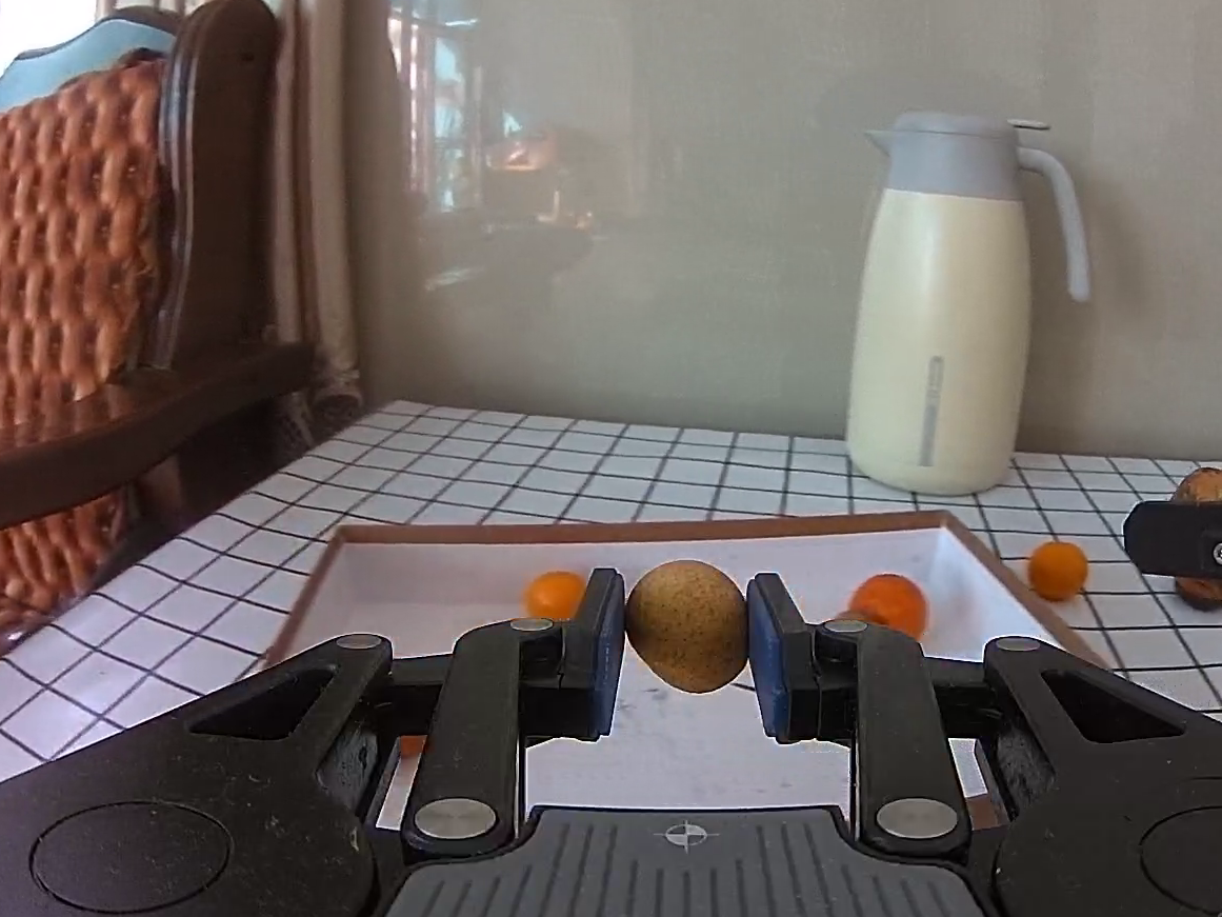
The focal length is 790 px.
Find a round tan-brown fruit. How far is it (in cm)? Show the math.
Location: (684, 613)
Edges: (686, 560), (686, 691)
Size in the image = 691 - 560 = 131 px
True size ≈ 2.3 cm
Distance from the camera = focal length × true size / size in the image = 790 × 2.3 / 131 = 13.9 cm
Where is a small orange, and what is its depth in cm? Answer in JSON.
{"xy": [888, 598], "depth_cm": 36.4}
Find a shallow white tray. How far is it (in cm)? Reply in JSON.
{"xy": [415, 584], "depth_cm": 38.8}
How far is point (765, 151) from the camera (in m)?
0.65
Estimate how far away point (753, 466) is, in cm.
60.5
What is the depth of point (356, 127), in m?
0.71
